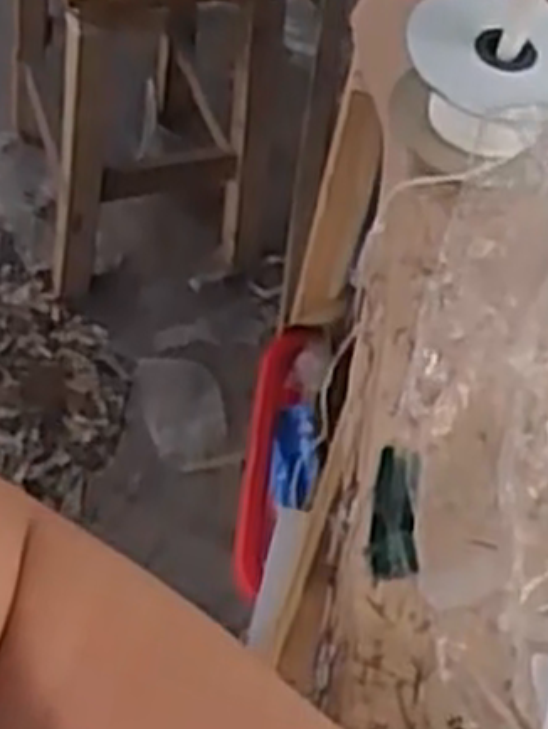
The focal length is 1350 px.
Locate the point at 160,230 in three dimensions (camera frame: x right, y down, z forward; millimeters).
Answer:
(-131, -154, 1552)

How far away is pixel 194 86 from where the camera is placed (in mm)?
1611

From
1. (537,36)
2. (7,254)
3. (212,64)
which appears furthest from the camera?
(212,64)

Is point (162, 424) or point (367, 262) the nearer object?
point (367, 262)

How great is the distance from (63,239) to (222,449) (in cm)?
28.2

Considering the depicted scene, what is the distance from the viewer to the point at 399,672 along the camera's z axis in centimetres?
48.9

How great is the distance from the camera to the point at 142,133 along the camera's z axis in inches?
66.55

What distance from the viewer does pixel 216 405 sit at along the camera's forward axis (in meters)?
1.423

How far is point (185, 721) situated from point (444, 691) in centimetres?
11.9

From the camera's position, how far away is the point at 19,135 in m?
1.588

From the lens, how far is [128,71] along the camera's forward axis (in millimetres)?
1648

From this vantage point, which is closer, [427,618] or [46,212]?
[427,618]

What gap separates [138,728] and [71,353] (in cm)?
106.7

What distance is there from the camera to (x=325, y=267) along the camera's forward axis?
1.117 metres

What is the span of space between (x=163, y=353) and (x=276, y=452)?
327 mm

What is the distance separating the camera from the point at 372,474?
54.4 centimetres

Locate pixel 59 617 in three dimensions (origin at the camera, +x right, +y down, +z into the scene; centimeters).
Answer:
(-6.3, 7.4, 40.7)

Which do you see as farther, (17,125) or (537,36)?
(17,125)

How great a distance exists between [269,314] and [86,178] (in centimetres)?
26.8

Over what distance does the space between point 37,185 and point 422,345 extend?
1.058 metres

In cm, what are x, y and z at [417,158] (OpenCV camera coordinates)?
(6.8, -9.8, 63.9)

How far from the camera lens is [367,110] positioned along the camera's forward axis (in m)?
0.997

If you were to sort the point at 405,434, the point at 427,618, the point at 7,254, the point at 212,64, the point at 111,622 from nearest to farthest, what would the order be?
the point at 111,622 → the point at 427,618 → the point at 405,434 → the point at 7,254 → the point at 212,64
